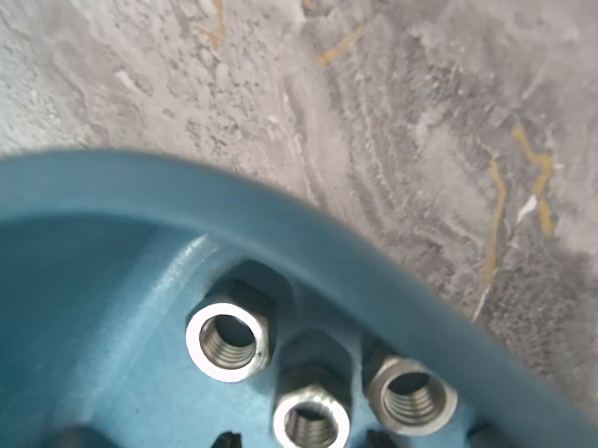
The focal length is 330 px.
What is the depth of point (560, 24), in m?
0.077
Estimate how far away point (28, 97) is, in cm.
9.6
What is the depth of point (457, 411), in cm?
10.3
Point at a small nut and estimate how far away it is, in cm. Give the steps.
Location: (310, 415)
Edge pixels: (275, 437), (346, 410)
Apparent size = sqrt((346 - 275)^2 + (437 - 410)^2) = 76 px
Real size ≈ 2.2 cm
Depth = focal length * real size / apparent size = 330 * 2.2 / 76 = 9.6 cm
